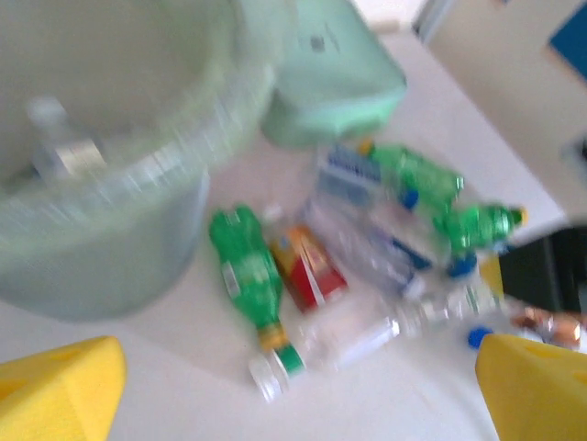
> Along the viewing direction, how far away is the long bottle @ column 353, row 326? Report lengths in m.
Maybe 0.393 meters.
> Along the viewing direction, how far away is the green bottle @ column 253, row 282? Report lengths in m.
Maybe 0.378 meters.
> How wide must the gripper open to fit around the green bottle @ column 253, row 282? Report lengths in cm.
Just about 5.6 centimeters.
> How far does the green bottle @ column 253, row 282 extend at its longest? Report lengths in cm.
Approximately 15.8 centimeters.
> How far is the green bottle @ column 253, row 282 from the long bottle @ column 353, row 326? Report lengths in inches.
Straight line: 4.7 inches.
